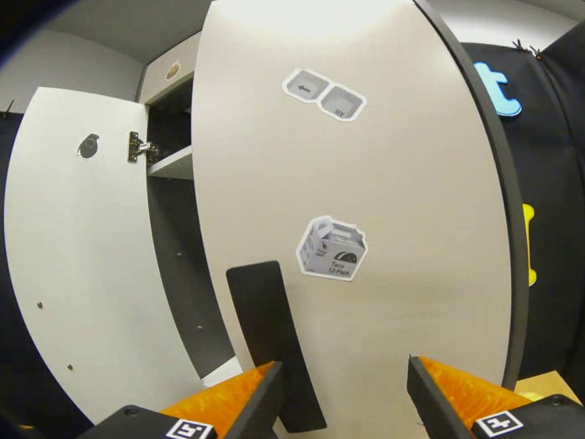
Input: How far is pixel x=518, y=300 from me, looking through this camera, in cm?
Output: Roughly 18.3 cm
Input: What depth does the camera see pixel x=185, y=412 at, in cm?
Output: Roughly 8.0 cm
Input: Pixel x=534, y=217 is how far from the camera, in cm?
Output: Roughly 62.9 cm
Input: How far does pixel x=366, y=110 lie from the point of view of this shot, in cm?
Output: Roughly 22.3 cm
